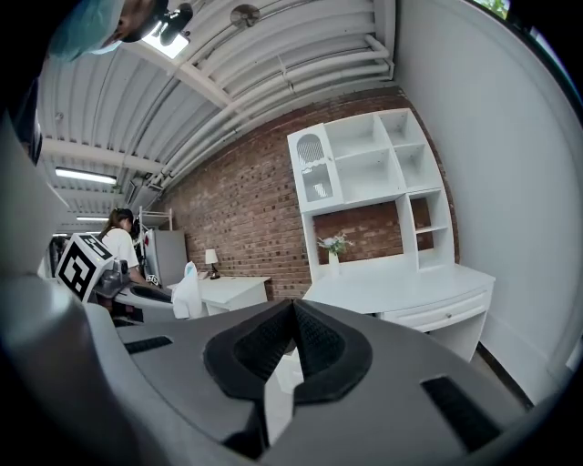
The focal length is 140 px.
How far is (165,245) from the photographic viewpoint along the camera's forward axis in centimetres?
168.9

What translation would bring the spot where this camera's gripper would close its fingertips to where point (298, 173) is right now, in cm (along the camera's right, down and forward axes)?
(5.3, -48.0, 86.1)

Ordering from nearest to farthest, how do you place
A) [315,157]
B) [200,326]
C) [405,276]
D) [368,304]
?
[200,326]
[368,304]
[405,276]
[315,157]

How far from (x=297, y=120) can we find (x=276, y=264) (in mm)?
1644

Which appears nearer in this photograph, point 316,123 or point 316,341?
point 316,341

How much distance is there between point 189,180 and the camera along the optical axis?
6.956ft

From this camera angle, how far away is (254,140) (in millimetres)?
1545

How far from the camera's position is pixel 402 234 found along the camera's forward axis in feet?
2.937

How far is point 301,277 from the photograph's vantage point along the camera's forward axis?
1319 mm

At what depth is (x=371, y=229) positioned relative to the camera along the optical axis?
1075 millimetres

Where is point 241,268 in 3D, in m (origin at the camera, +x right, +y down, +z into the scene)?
(-0.613, 0.452, 1.592)

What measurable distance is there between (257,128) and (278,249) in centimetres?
158.2

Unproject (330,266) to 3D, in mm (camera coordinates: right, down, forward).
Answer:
(303, 280, 1053)

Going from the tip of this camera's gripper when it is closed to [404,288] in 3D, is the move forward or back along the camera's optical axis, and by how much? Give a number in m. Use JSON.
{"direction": "forward", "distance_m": 0.453}

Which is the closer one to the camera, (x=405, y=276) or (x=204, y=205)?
(x=405, y=276)

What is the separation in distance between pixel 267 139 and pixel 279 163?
40.7cm

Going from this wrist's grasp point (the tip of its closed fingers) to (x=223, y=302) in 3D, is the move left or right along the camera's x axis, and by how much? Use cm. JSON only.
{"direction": "left", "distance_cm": 48.0}

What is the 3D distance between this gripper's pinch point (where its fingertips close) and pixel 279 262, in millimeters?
1333

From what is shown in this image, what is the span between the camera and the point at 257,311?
8.0 centimetres

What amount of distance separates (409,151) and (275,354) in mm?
1315

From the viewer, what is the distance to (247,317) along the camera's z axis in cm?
7.0

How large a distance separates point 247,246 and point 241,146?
1.340m

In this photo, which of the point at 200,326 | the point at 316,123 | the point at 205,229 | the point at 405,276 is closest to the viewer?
the point at 200,326

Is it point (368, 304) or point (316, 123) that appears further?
point (316, 123)

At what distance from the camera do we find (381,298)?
0.546 m

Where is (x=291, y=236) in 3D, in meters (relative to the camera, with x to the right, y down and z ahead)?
(-0.010, 0.050, 1.354)

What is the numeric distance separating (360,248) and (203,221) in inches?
83.15
